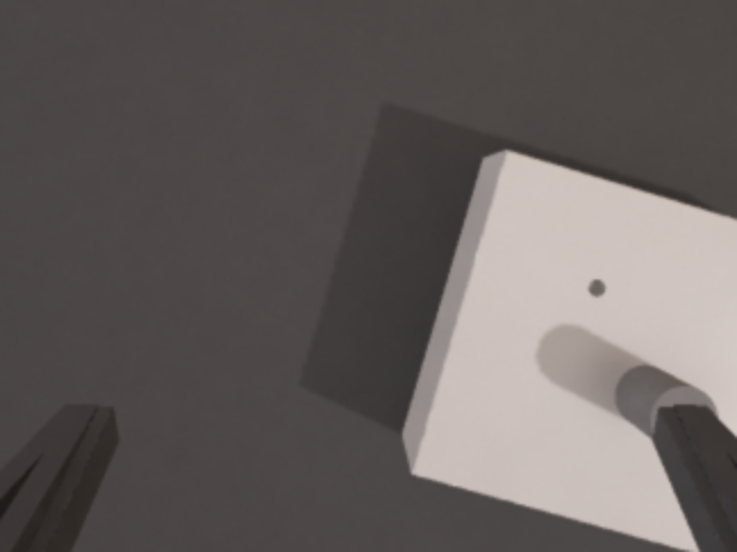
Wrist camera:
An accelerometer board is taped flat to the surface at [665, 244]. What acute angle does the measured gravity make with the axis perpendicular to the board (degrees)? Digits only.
0
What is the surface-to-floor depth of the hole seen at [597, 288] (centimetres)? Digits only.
0.4
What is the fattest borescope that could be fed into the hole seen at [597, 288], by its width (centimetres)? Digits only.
0.5
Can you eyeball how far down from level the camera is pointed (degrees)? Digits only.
85
